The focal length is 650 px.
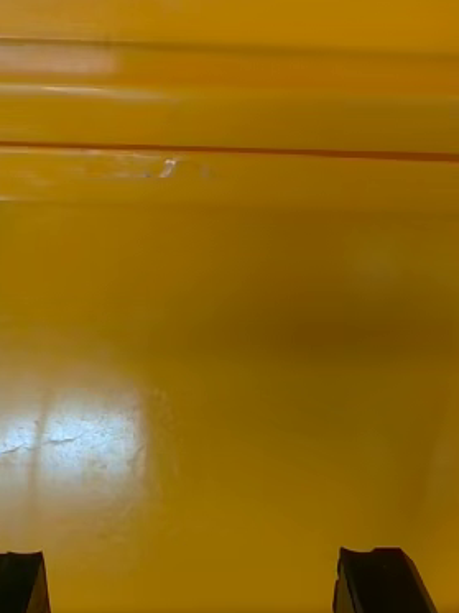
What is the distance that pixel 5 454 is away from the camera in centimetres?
27.5

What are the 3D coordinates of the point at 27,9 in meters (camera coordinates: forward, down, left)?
(0.200, -0.096, 0.065)

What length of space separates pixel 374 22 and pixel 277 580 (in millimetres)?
253

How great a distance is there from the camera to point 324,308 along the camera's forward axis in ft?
0.843

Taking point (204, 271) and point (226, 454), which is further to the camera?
point (226, 454)

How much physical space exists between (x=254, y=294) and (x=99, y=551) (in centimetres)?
14.6

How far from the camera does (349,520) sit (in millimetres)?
307

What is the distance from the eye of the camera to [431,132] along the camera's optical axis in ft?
0.540

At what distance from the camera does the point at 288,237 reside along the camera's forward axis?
24.3cm

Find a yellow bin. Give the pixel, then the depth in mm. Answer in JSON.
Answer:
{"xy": [214, 332], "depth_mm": 257}

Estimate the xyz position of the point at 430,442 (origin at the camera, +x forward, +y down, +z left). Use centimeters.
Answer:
(29.1, 5.9, -8.7)

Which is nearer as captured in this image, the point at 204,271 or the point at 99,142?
the point at 99,142

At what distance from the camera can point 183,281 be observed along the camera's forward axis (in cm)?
24.7

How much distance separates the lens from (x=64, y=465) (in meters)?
0.279

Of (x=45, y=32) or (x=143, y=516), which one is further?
(x=143, y=516)

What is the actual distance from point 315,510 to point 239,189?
0.611 ft

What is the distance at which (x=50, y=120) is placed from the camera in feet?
0.512

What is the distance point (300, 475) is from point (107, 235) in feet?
0.453
